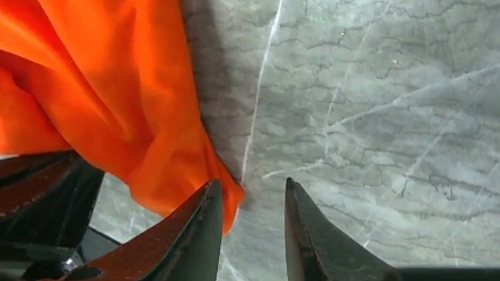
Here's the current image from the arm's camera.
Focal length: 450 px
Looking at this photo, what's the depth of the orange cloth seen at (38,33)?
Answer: It's about 22.9 cm away.
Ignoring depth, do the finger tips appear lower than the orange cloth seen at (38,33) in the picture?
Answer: Yes.
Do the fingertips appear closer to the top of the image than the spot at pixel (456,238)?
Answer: Yes.
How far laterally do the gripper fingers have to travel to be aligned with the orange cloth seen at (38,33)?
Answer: 11.3 cm left to line up with the orange cloth seen at (38,33).
